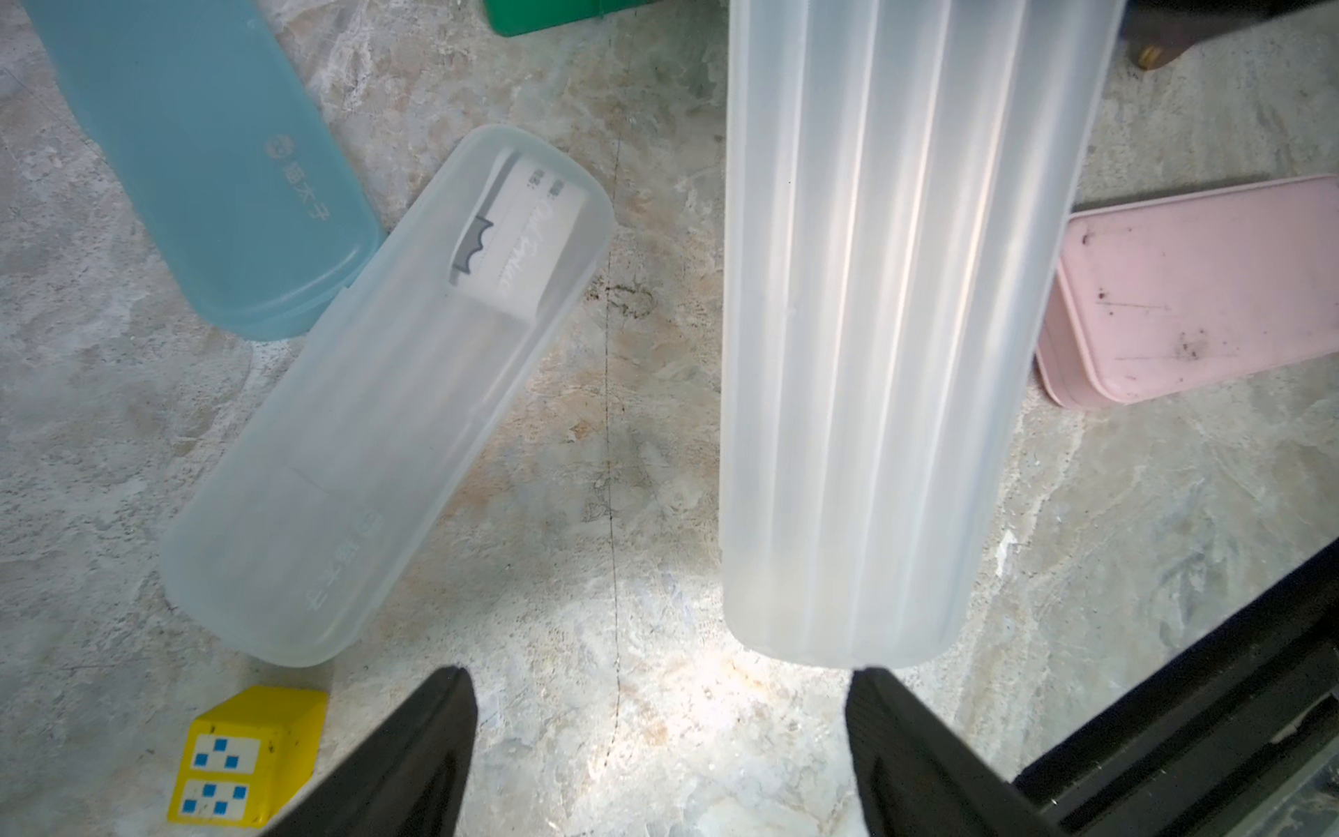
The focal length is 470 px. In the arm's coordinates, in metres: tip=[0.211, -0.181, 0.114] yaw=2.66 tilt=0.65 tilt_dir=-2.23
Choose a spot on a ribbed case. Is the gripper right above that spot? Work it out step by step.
Ribbed case: at (890, 326)
Where the gripper would land: (630, 590)
Gap right in the picture: about 0.055 m
Gap up in the picture: about 0.073 m
Picture right, in the arm's axes = (cos(yaw), sin(yaw)) = (cos(2.66), sin(2.66)) = (-0.886, 0.463)
Picture up, in the arm's axes = (-sin(yaw), cos(yaw)) = (-0.463, -0.886)
Move = gap right * picture right + gap up * picture up = 0.055 * (-0.886, 0.463) + 0.073 * (-0.463, -0.886) = (-0.083, -0.039) m
Goal = tip + move = (0.211, -0.181) + (-0.083, -0.039) = (0.128, -0.220) m
Length of the move = sqrt((-0.083)^2 + (-0.039)^2) = 0.092 m
Lined up (within 0.02 m)? 0.092 >= 0.02, so no
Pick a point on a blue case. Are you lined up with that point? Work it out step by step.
Blue case: at (203, 144)
Where the gripper would land: (630, 590)
Gap right in the picture: about -0.174 m
Gap up in the picture: about 0.170 m
Picture right, in the arm's axes = (cos(yaw), sin(yaw)) = (cos(2.66), sin(2.66)) = (-0.886, 0.463)
Picture up, in the arm's axes = (-sin(yaw), cos(yaw)) = (-0.463, -0.886)
Move = gap right * picture right + gap up * picture up = -0.174 * (-0.886, 0.463) + 0.170 * (-0.463, -0.886) = (0.075, -0.231) m
Goal = tip + move = (0.211, -0.181) + (0.075, -0.231) = (0.286, -0.412) m
Length of the move = sqrt(0.075^2 + (-0.231)^2) = 0.243 m
Lined up (within 0.02 m)? 0.243 >= 0.02, so no
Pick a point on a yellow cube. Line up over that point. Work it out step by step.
Yellow cube: at (245, 755)
Where the gripper would land: (630, 590)
Gap right in the picture: about -0.127 m
Gap up in the picture: about -0.039 m
Picture right, in the arm's axes = (cos(yaw), sin(yaw)) = (cos(2.66), sin(2.66)) = (-0.886, 0.463)
Picture up, in the arm's axes = (-sin(yaw), cos(yaw)) = (-0.463, -0.886)
Move = gap right * picture right + gap up * picture up = -0.127 * (-0.886, 0.463) + (-0.039) * (-0.463, -0.886) = (0.131, -0.024) m
Goal = tip + move = (0.211, -0.181) + (0.131, -0.024) = (0.342, -0.205) m
Length of the move = sqrt(0.131^2 + (-0.024)^2) = 0.133 m
Lined up to begin with (within 0.02 m)? 0.133 >= 0.02, so no
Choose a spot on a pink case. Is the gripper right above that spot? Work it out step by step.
Pink case: at (1194, 291)
Where the gripper would land: (630, 590)
Gap right in the picture: about 0.265 m
Gap up in the picture: about 0.126 m
Picture right, in the arm's axes = (cos(yaw), sin(yaw)) = (cos(2.66), sin(2.66)) = (-0.886, 0.463)
Picture up, in the arm's axes = (-sin(yaw), cos(yaw)) = (-0.463, -0.886)
Move = gap right * picture right + gap up * picture up = 0.265 * (-0.886, 0.463) + 0.126 * (-0.463, -0.886) = (-0.293, 0.011) m
Goal = tip + move = (0.211, -0.181) + (-0.293, 0.011) = (-0.082, -0.170) m
Length of the move = sqrt((-0.293)^2 + 0.011^2) = 0.293 m
Lined up (within 0.02 m)? 0.293 >= 0.02, so no
